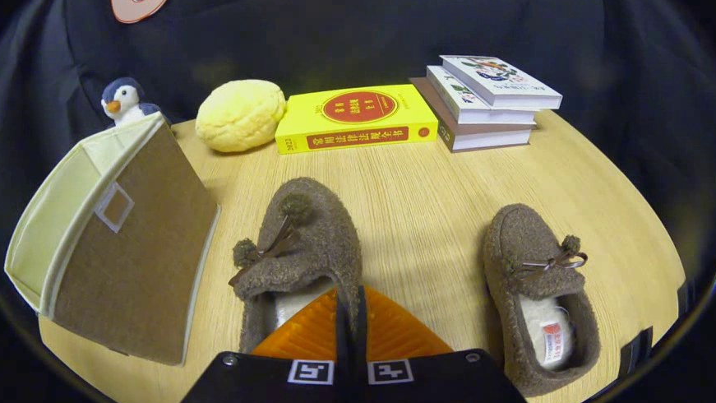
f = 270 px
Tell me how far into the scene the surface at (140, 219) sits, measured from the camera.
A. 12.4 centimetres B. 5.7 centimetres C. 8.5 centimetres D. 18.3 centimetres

D

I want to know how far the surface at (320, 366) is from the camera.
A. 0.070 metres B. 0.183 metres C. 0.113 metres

A

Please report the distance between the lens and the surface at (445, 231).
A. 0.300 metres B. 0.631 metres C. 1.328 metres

A

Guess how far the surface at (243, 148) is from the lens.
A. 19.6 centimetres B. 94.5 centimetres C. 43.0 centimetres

C

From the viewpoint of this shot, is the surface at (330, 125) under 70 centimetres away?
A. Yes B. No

A

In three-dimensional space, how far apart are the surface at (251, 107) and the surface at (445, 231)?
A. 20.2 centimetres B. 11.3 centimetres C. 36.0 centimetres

C

